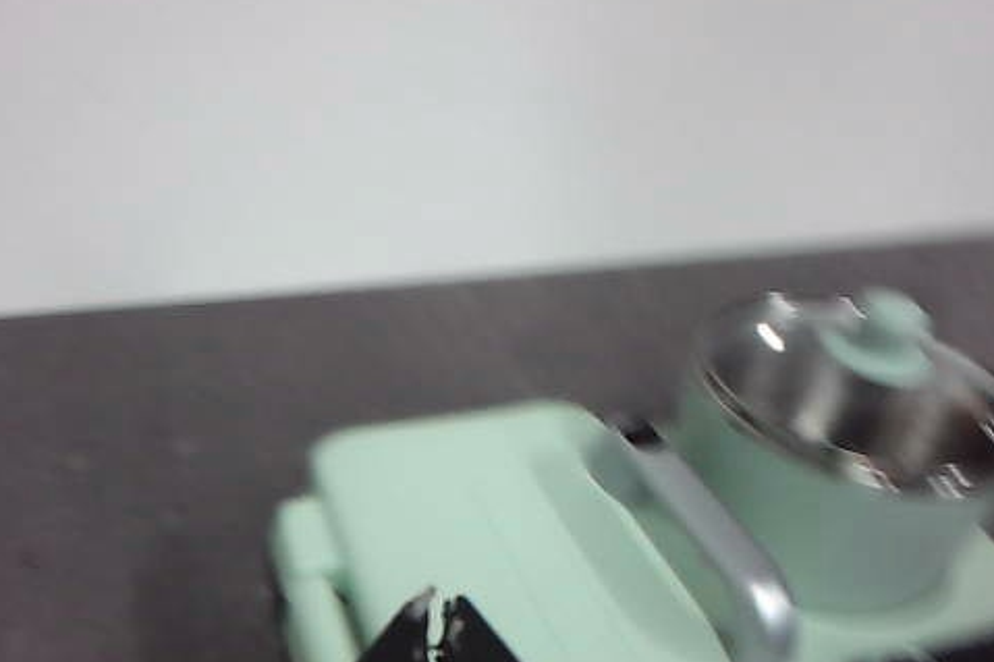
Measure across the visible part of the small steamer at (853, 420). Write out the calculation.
Actual size ~ 15.8 cm
Edge pixels: (747, 305), (967, 542)
Size in pixels = sqrt((967 - 747)**2 + (542 - 305)**2) = 323 px
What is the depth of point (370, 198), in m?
0.777
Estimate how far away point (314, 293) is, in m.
0.791
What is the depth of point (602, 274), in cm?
86.4
